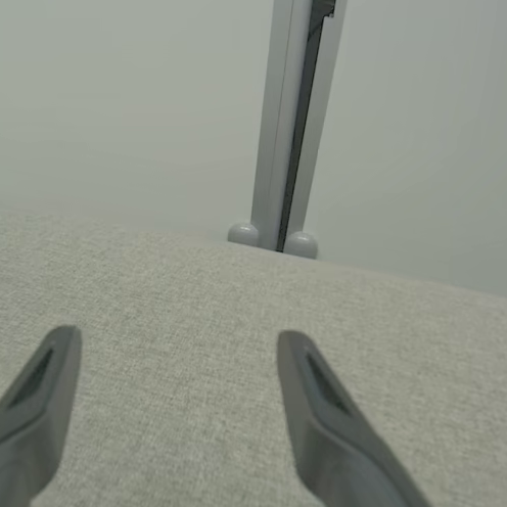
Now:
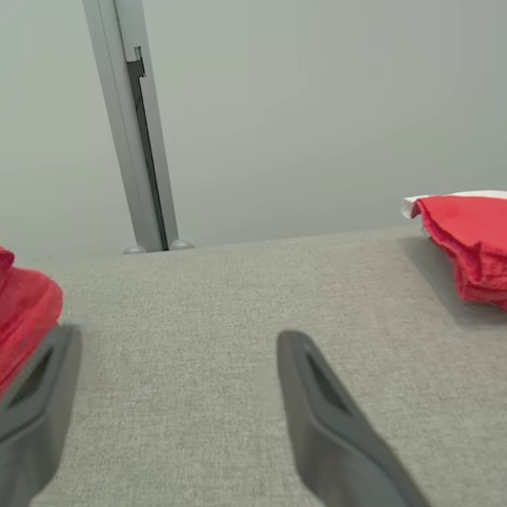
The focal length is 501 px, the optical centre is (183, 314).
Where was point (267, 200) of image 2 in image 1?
[430, 216]
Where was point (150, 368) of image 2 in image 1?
[261, 490]
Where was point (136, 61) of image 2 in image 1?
out of view
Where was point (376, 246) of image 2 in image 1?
out of view
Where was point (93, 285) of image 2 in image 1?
[197, 287]
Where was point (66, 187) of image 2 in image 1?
[191, 131]
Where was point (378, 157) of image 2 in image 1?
out of view
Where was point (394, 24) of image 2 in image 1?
out of view
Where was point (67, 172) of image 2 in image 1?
[197, 113]
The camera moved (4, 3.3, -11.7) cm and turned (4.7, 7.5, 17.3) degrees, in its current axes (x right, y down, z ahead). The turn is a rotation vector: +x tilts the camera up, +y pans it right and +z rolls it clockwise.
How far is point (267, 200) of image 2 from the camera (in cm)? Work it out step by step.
Same point in image 1: (430, 216)
Lens distortion: small
With the camera's turn undone = (430, 216) rotated by (-4.7, -7.5, -17.3) degrees = (320, 206)
Parallax in x = 320 − 267 = 53 px
Pixels from centre = 320 − 183 = 137 px
Depth = (focal length × move right − pixels from centre × move ahead) / parallax = (501 × 4 − 137 × (-11.7)) / 53 = (2004 − (-1602.9)) / 53 = 3606.9 / 53 = 68.1 cm
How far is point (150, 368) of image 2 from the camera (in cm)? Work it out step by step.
Same point in image 1: (261, 490)
Lens distortion: small
With the camera's turn undone = (261, 490) rotated by (-4.7, -7.5, -17.3) degrees = (252, 511)
Parallax in y = 511 − 368 = 143 px
Pixels from centre = 511 − 314 = 197 px
Depth = (focal length × move down − pixels from centre × move ahead) / parallax = (501 × 3.3 − 197 × (-11.7)) / 143 = (1653.3 − (-2304.9)) / 143 = 3958.2 / 143 = 27.7 cm
